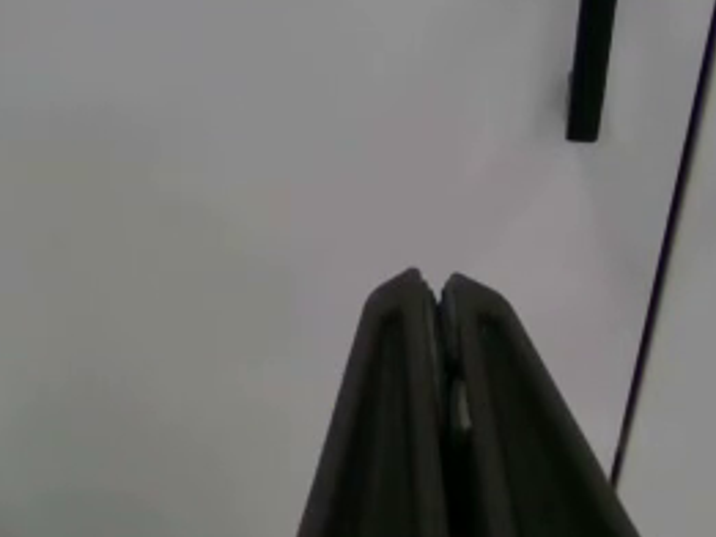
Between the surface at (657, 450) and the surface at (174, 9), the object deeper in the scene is the surface at (657, 450).
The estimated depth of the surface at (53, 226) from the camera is 40 centimeters.
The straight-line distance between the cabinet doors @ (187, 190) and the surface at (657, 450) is 25 centimeters.
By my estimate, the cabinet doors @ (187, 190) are 37 centimeters from the camera.
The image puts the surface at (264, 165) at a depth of 36 centimeters.
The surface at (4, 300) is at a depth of 43 centimeters.
